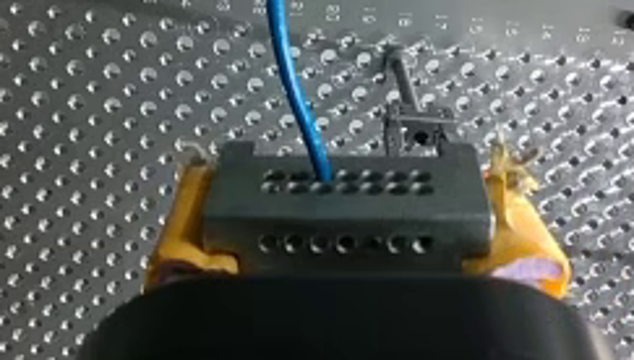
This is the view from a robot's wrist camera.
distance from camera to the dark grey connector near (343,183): 12 cm.
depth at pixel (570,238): 48 cm.
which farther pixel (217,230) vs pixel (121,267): Pixel (121,267).
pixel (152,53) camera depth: 44 cm.
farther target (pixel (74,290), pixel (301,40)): Pixel (74,290).
